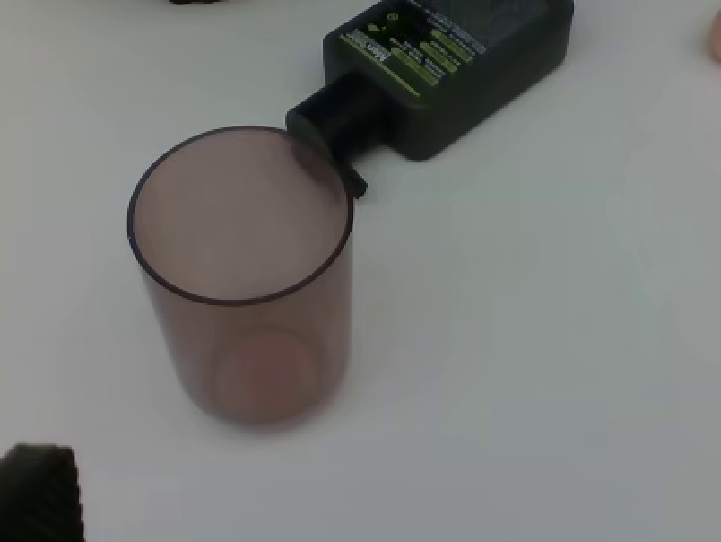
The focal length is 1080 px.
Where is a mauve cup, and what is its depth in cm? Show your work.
Pixel: (243, 277)
Edge pixels: (234, 422), (244, 126)
Apparent size = sqrt((244 - 234)**2 + (422 - 126)**2) = 296 px
Real size ~ 10.5 cm
Distance from the camera = focal length * real size / apparent size = 1080 * 10.5 / 296 = 38.3 cm
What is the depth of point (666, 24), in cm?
53.0
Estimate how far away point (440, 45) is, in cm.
46.0
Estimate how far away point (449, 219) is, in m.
0.454
